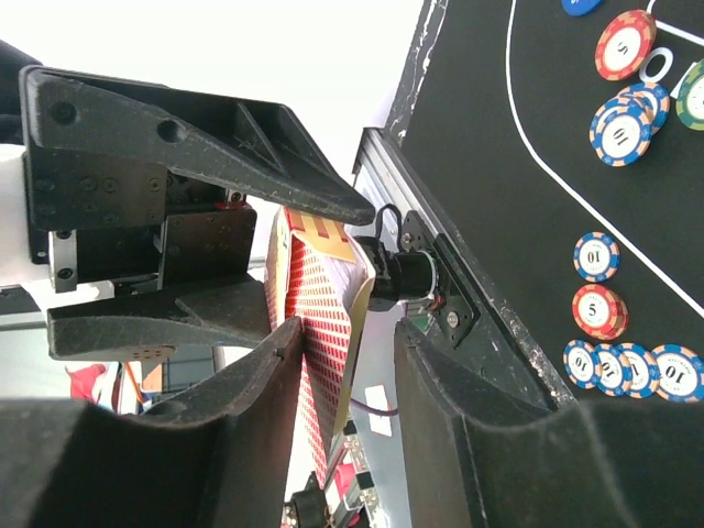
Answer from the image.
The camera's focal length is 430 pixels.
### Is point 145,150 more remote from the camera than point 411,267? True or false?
False

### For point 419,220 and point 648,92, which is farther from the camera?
point 419,220

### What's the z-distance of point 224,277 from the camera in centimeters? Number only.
23

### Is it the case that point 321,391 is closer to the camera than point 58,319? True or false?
True

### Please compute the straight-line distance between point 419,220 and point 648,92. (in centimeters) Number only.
33

